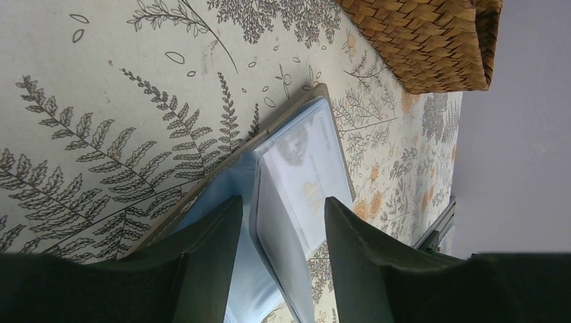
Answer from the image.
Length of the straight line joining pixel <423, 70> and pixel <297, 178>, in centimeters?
19

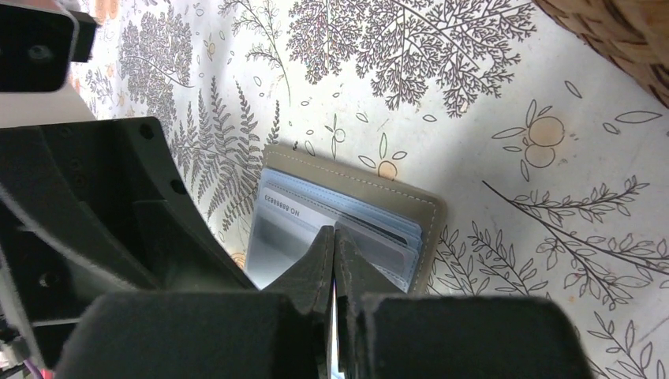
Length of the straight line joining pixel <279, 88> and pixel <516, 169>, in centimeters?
13

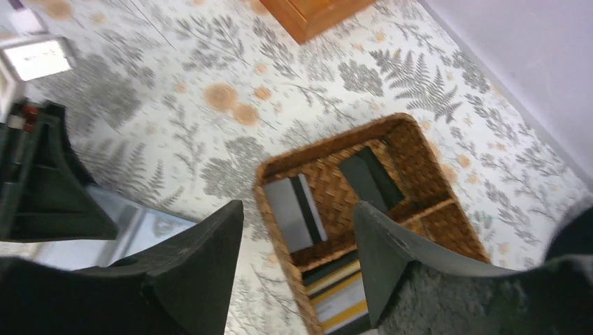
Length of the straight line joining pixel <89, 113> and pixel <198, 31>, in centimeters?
18

